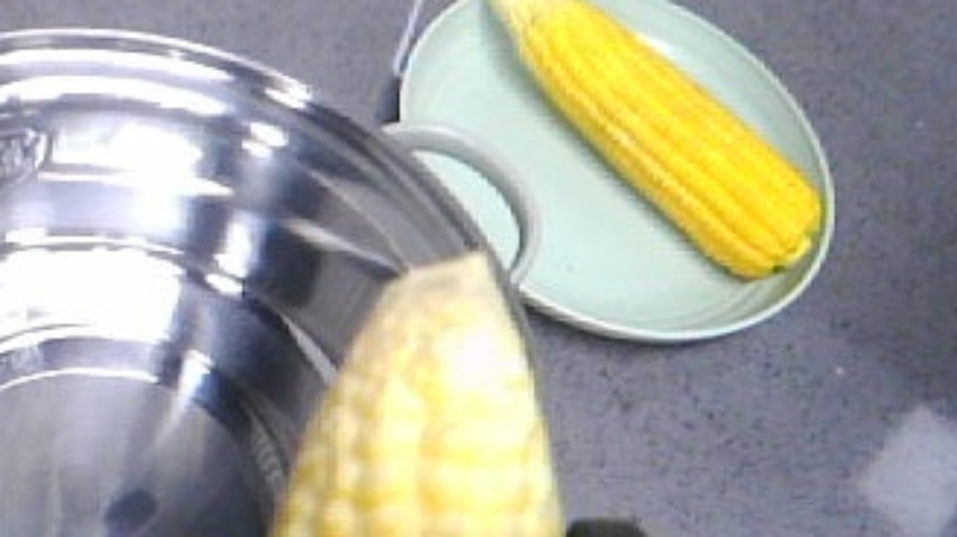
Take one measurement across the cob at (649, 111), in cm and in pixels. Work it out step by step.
Actual size ≈ 4.9 cm
Edge pixels: (604, 160), (684, 74)
Size in the image = √((684 − 604)² + (160 − 74)²) = 117 px
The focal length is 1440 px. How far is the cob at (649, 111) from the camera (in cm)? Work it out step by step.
Distance = focal length × actual size ÷ size in the image = 1440 × 4.9 ÷ 117 = 60.3 cm
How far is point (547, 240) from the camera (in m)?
0.608
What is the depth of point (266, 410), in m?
0.488
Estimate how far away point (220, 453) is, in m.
0.488
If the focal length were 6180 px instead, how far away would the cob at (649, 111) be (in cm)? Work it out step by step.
Distance = focal length × actual size ÷ size in the image = 6180 × 4.9 ÷ 117 = 258.8 cm
